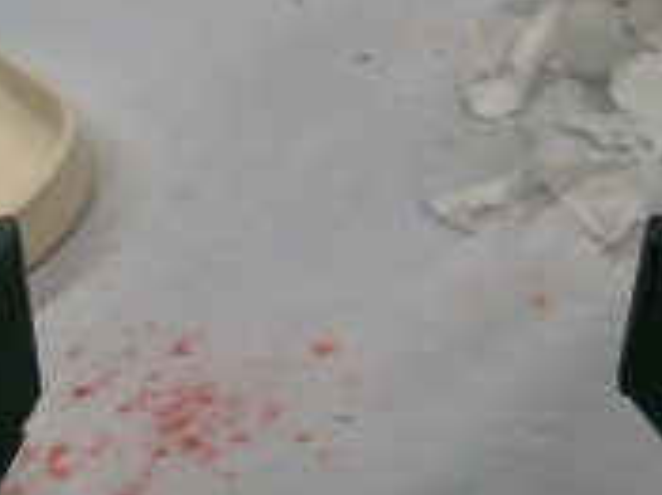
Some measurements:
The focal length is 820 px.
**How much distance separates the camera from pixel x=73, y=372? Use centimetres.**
18.2

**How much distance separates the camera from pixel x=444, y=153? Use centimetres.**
20.4

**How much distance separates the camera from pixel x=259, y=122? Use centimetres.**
22.7

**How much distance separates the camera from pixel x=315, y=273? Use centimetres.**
18.7

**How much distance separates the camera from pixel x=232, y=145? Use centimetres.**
22.2

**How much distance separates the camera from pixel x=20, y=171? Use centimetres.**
23.2

